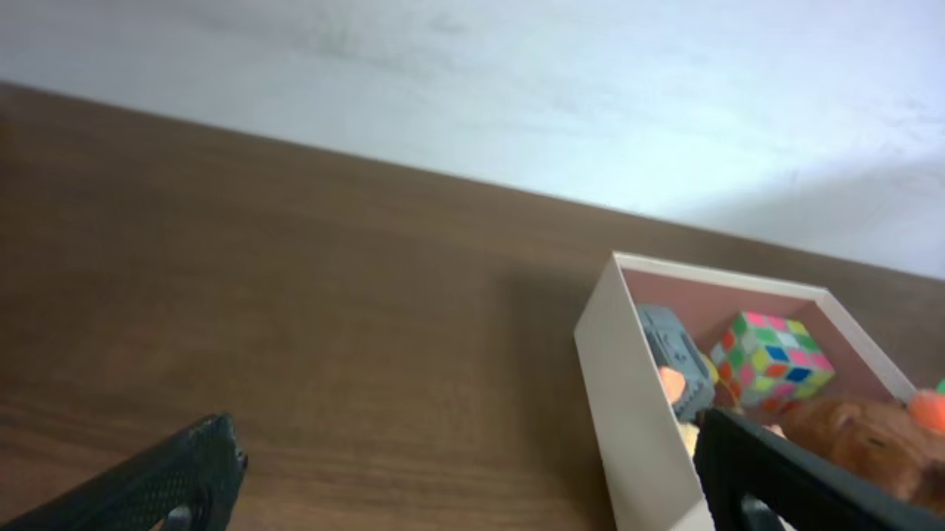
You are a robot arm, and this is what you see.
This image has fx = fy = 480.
| the multicoloured cube offset from gripper (L/R) (m) | 0.235 right |
| depth of the multicoloured cube (m) | 0.369 |
